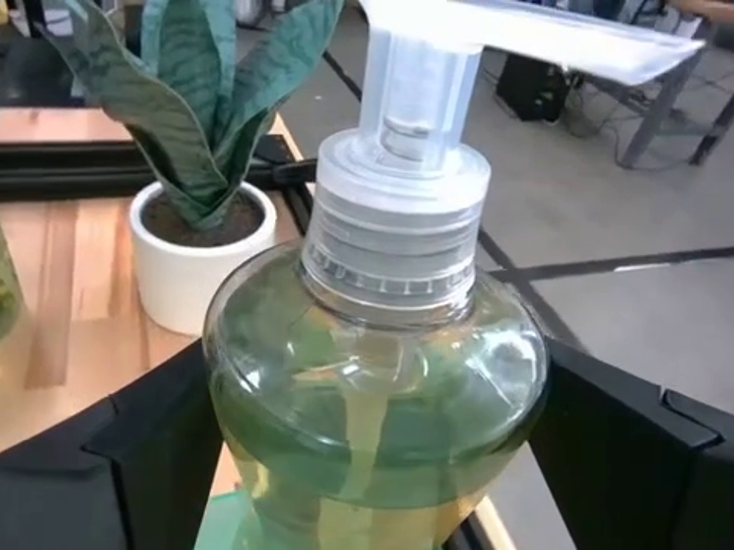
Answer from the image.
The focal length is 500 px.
What distance separates the spot at (x=329, y=307) from the camera? Answer in a sentence.
The spot at (x=329, y=307) is at a depth of 8.2 centimetres.
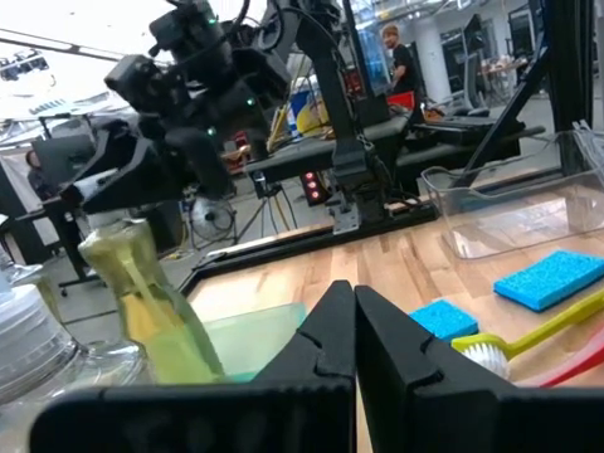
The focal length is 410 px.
What distance separates the spot at (x=448, y=285) from the camera? Answer in a sentence.
The spot at (x=448, y=285) is at a depth of 48.9 centimetres.
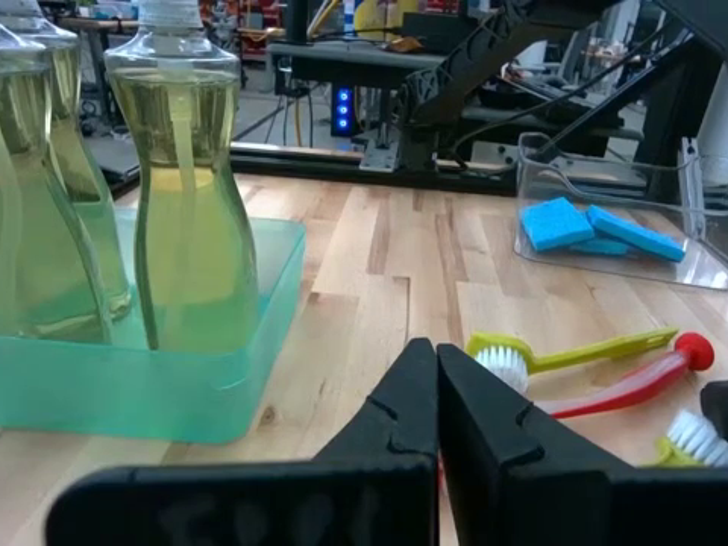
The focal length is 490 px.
What distance separates the spot at (x=316, y=237) from the camera? Answer in a sentence.
The spot at (x=316, y=237) is at a depth of 57.1 centimetres.
